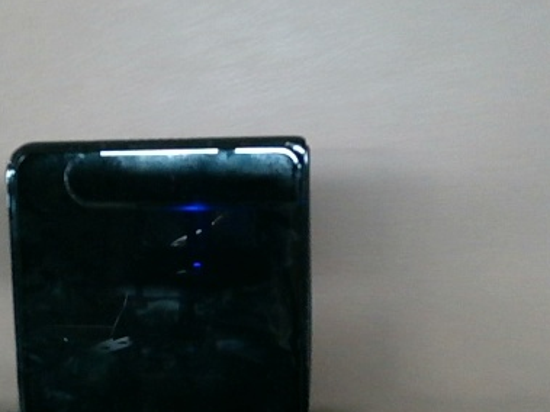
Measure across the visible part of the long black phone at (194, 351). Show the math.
True size ~ 6.8 cm
Edge pixels: (18, 353), (308, 350)
Size in pixels = sqrt((308 - 18)**2 + (353 - 350)**2) = 290 px
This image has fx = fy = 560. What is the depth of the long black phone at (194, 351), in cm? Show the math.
Depth = focal length * true size / size in pixels = 560 * 6.8 / 290 = 13.1 cm
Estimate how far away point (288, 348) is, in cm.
13.0
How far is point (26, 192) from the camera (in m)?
0.126
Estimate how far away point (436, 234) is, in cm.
15.7
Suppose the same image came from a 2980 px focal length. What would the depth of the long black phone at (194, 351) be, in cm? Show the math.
Depth = focal length * true size / size in pixels = 2980 * 6.8 / 290 = 69.9 cm
